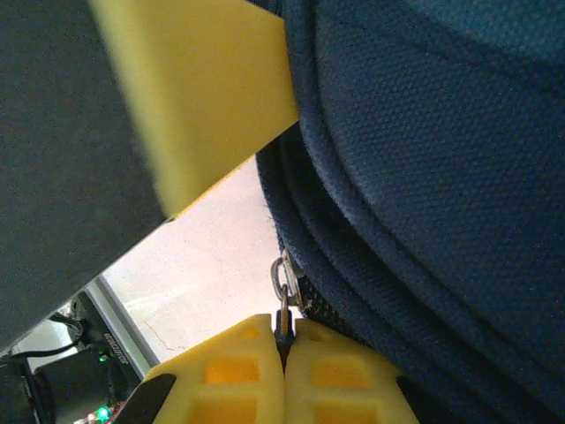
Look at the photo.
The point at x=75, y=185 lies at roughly 2 inches from the camera.
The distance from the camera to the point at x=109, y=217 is 2 inches.
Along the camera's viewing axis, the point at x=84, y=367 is 14 inches out.
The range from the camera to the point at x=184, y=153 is 2 inches.
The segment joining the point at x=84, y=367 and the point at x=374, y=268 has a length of 15 inches.
